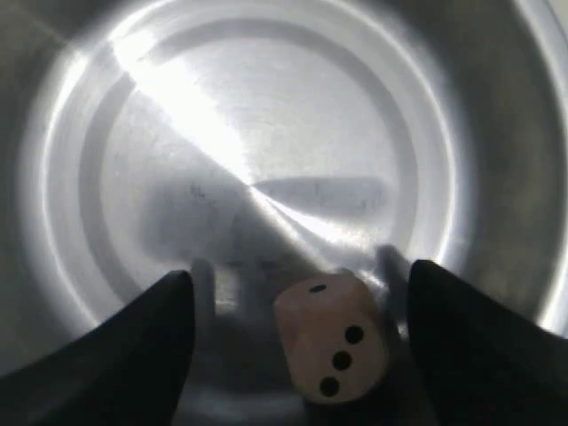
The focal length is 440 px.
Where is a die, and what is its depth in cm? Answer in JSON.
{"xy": [330, 321], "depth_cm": 12.1}
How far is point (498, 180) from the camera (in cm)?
13.2
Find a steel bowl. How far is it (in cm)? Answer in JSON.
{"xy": [253, 145], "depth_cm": 14.8}
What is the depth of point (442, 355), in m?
0.10
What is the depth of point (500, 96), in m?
0.13
